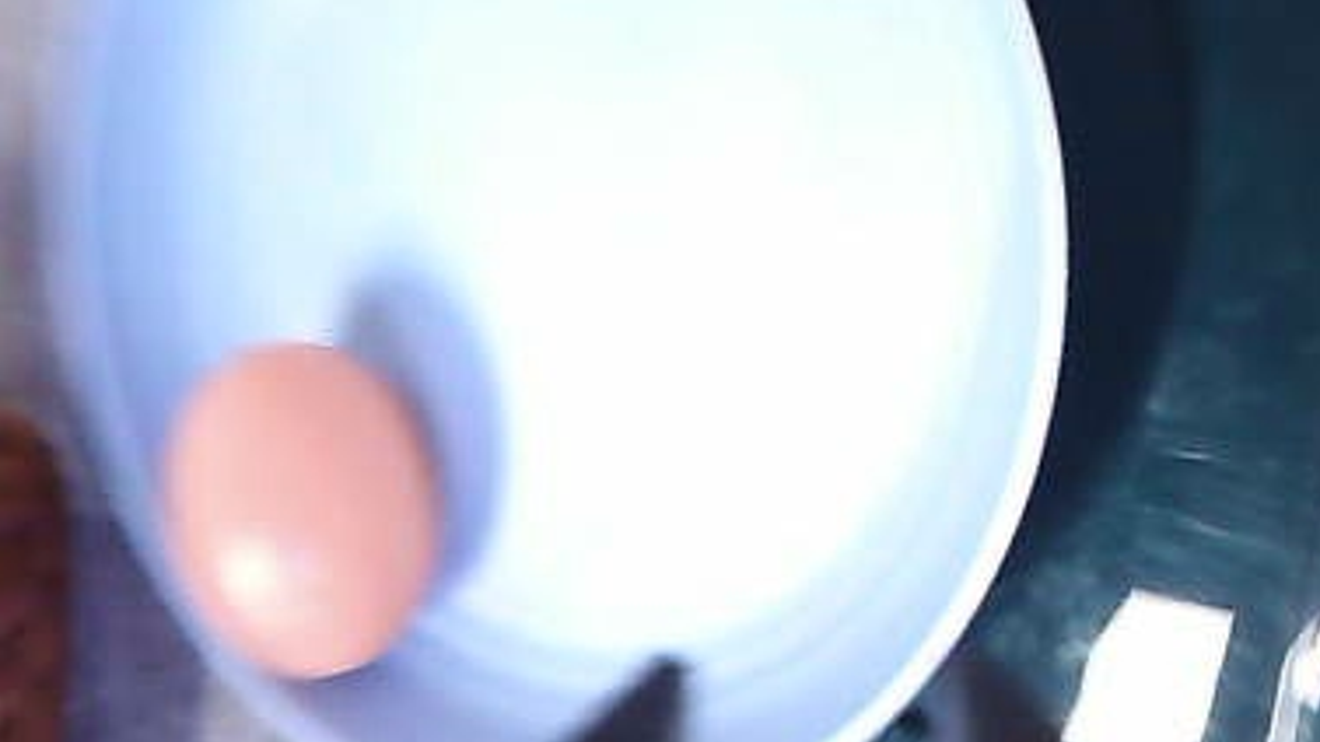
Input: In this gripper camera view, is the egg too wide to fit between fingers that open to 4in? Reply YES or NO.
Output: NO
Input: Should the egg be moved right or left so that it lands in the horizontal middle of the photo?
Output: right
